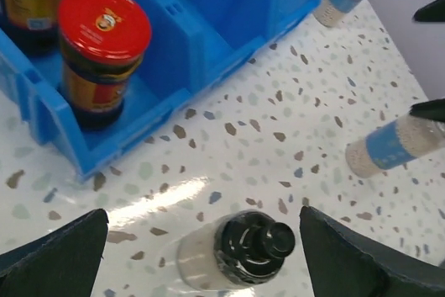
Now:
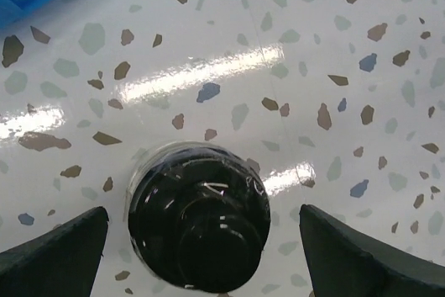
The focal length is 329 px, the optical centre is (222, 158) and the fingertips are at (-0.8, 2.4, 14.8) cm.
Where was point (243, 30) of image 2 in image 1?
[228, 160]
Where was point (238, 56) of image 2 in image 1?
[228, 175]
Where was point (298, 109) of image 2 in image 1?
[267, 203]
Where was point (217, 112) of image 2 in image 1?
[222, 209]
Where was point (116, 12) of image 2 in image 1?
[157, 155]
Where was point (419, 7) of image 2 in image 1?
[316, 141]
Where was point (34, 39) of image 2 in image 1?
[111, 174]
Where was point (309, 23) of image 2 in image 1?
[262, 154]
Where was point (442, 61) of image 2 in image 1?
[337, 169]
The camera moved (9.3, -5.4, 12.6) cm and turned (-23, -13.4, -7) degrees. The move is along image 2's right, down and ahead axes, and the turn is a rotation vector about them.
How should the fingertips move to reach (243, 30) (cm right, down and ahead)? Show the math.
In image 1: (228, 160)
Lens distortion: small
With the camera's turn undone = (228, 160) rotated by (23, 13.4, 7) degrees = (320, 24)
Disparity in x = 320 - 243 = 77 px
Pixels from centre = 320 - 222 = 98 px
Depth = (focal length × move right - pixels from centre × move ahead) / disparity = (329 × 9.3 - 98 × 12.6) / 77 = (3059.7 - 1234.8) / 77 = 1824.9 / 77 = 23.7 cm
Right of the camera = (x - centre x) × depth / focal length = (243 - 222) × 23.7 / 329 = 1.5 cm
Down from the camera = (y - centre y) × depth / focal length = (30 - 158) × 23.7 / 329 = -9.2 cm
Offset = (right, down, depth) - fingertips = (1.5, -9.2, 23.7) - (-0.8, 2.4, 14.8) = (2.3, -11.6, 8.9) cm
Between the fingers? no
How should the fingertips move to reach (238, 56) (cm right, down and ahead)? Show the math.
In image 1: (228, 175)
Lens distortion: small
With the camera's turn undone = (228, 175) rotated by (23, 13.4, 7) degrees = (317, 42)
Disparity in x = 317 - 238 = 79 px
Pixels from centre = 317 - 222 = 95 px
Depth = (focal length × move right - pixels from centre × move ahead) / disparity = (329 × 9.3 - 95 × 12.6) / 79 = (3059.7 - 1197) / 79 = 1862.7 / 79 = 23.6 cm
Right of the camera = (x - centre x) × depth / focal length = (238 - 222) × 23.6 / 329 = 1.1 cm
Down from the camera = (y - centre y) × depth / focal length = (56 - 158) × 23.6 / 329 = -7.3 cm
Offset = (right, down, depth) - fingertips = (1.1, -7.3, 23.6) - (-0.8, 2.4, 14.8) = (1.9, -9.7, 8.8) cm
Between the fingers? no
